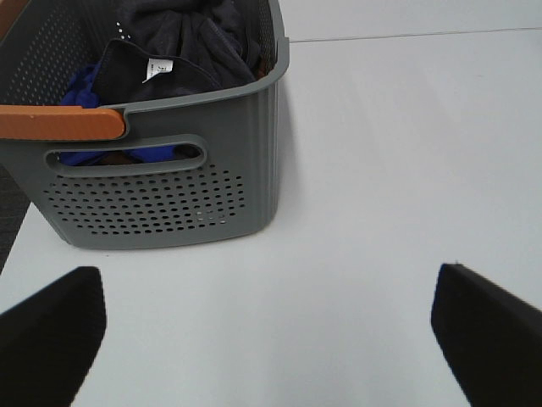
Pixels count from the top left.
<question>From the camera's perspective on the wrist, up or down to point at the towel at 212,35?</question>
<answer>up</answer>
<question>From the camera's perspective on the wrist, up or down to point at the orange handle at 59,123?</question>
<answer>up</answer>
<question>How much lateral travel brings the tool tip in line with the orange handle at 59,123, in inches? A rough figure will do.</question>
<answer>5 to the left</answer>
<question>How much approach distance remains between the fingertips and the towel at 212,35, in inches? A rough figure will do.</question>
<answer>17</answer>
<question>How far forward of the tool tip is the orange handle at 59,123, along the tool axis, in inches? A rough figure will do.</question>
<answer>7</answer>
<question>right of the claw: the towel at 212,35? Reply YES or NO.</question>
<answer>NO.</answer>
